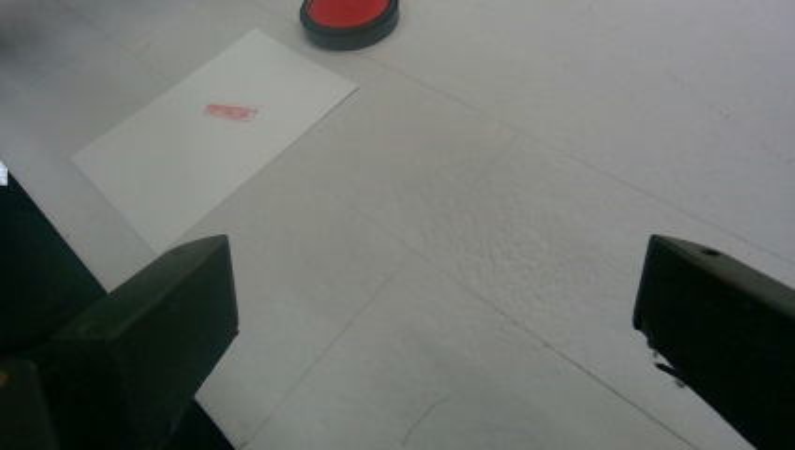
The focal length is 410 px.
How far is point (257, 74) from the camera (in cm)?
26.8
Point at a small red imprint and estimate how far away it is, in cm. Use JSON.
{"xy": [227, 111], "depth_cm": 25.3}
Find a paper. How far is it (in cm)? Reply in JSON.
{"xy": [169, 164], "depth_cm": 23.6}
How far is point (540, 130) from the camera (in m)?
0.22
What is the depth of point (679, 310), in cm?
7.8
